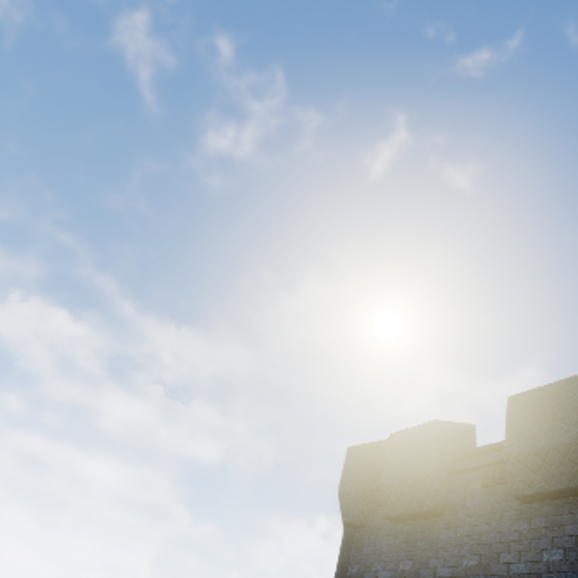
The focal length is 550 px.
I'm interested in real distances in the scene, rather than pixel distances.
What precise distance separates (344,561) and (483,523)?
351cm

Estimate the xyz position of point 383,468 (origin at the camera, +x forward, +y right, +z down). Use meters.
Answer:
(11.32, 2.01, 3.84)

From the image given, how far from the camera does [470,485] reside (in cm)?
989

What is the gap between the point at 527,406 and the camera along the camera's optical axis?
924cm

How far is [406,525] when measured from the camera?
1058 centimetres

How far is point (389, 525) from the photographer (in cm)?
1097

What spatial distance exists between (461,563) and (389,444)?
3.01 metres

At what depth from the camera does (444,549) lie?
31.2 feet

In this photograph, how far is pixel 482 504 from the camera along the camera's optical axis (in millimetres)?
9425

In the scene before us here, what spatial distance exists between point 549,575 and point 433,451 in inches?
122

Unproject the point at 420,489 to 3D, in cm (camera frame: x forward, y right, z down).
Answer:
(1027, 252, 389)

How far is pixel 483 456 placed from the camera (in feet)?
33.2

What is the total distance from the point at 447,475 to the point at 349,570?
2.98 metres

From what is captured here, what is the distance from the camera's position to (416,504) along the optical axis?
10.2 metres

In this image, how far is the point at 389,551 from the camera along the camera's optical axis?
10.5 meters

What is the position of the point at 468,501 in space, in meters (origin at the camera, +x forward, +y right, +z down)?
(9.71, 3.27, 3.91)
